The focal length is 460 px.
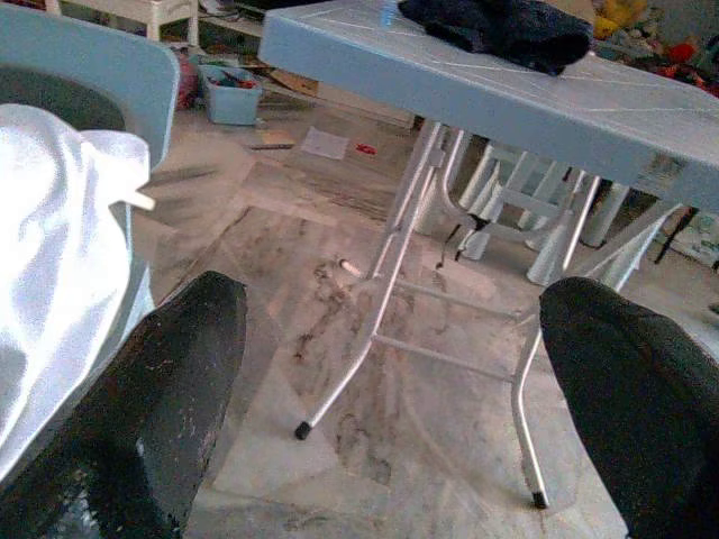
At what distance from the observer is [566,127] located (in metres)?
0.375

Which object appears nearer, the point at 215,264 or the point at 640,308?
the point at 640,308

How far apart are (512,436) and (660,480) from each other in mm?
1032

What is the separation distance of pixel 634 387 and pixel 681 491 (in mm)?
15

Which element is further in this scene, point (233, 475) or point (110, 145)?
point (233, 475)

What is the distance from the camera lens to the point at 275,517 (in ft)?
2.503

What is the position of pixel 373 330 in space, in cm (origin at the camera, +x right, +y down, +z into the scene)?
(2.5, 13.5, 92.5)

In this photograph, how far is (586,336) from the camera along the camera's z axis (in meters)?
0.084

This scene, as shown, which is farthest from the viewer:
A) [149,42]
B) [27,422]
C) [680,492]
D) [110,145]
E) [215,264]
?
[215,264]

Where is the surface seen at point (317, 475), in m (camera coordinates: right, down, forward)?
(-0.080, 0.384, 0.828)

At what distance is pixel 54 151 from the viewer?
0.338m

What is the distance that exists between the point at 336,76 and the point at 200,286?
33.8cm

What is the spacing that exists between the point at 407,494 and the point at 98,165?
2.470 ft

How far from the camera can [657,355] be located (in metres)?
0.068

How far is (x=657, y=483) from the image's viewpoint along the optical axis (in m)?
0.066

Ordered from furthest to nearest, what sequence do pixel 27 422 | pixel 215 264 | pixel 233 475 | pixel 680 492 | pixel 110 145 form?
pixel 215 264 → pixel 233 475 → pixel 110 145 → pixel 27 422 → pixel 680 492

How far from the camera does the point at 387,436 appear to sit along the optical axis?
36.12 inches

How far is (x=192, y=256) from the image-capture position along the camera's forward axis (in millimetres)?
1192

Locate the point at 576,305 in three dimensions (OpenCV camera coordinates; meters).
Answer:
(0.042, 0.008, 0.089)

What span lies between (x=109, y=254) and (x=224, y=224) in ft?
3.195

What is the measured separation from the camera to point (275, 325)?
1069 millimetres

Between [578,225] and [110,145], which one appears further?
[578,225]

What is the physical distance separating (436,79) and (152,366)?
1.198ft
